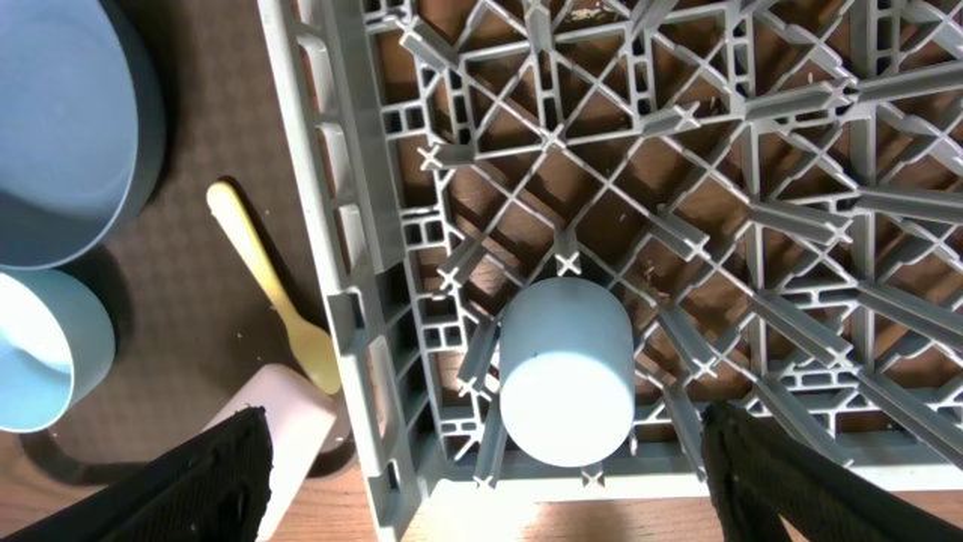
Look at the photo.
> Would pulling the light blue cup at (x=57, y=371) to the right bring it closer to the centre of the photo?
Yes.
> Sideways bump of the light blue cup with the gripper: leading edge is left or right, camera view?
Left.
